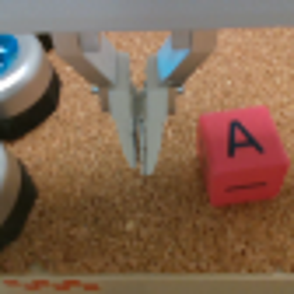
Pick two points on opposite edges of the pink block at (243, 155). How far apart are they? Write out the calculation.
Physical size ≈ 4.7 cm
Edges: (235, 109), (251, 202)
Size in pixels = √((251 − 235)² + (202 − 109)²) = 94 px
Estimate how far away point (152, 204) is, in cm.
19.2
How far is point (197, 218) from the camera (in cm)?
18.6
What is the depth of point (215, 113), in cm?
18.1
